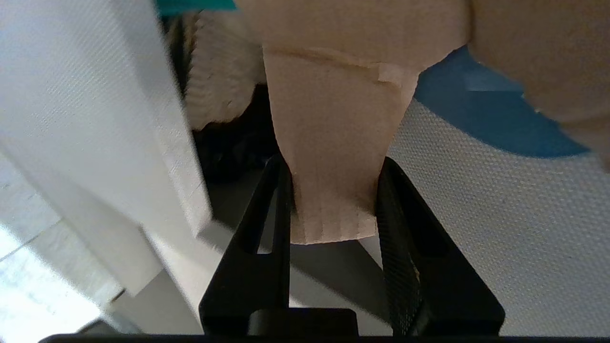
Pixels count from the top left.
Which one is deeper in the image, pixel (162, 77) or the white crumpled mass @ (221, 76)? The white crumpled mass @ (221, 76) is farther.
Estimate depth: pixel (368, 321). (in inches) Its depth is about 8.1 in.
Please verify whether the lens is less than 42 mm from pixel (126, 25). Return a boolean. false
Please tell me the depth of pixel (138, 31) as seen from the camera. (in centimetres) Approximately 10.2 cm.
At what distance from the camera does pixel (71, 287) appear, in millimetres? 767 mm.
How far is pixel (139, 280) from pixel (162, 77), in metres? Around 0.963 m.
